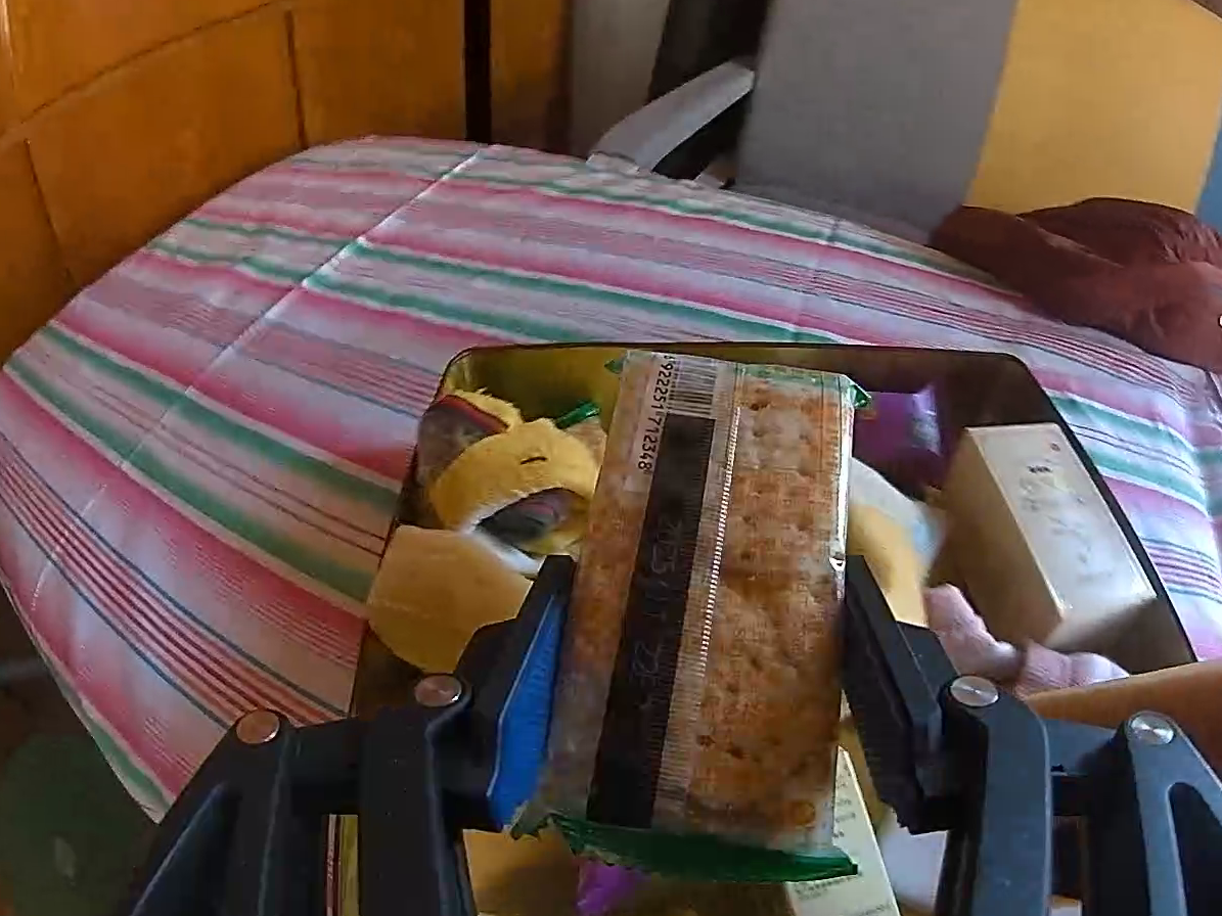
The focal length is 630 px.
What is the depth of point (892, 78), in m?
0.849
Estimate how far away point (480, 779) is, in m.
0.064
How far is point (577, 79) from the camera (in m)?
1.302
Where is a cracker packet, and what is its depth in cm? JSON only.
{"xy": [691, 746], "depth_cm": 8.8}
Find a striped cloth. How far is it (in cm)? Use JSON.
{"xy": [185, 465], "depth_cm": 24.8}
